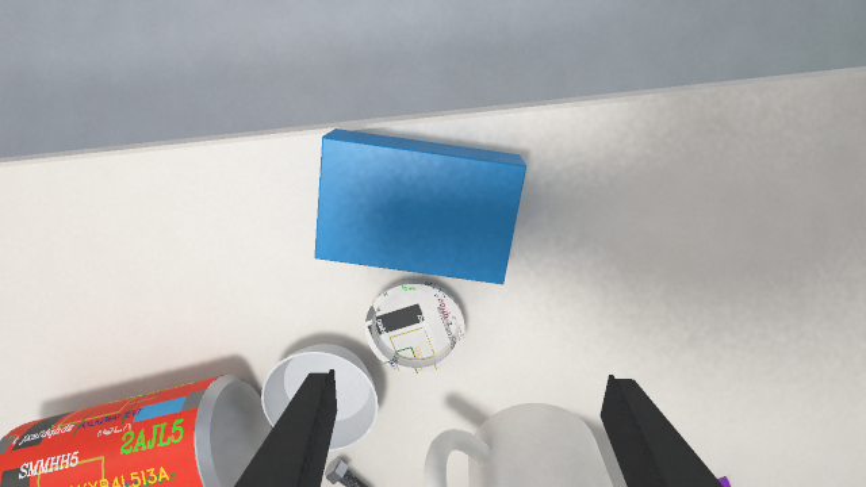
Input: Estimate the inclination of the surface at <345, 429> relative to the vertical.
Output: 20°
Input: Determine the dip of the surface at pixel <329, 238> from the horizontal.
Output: 0°
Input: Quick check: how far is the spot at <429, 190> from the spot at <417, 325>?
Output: 8 cm
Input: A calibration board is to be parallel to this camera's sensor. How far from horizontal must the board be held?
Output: 19°
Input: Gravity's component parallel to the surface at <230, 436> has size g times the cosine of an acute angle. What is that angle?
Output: 0°
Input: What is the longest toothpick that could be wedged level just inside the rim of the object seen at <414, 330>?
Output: 4 cm
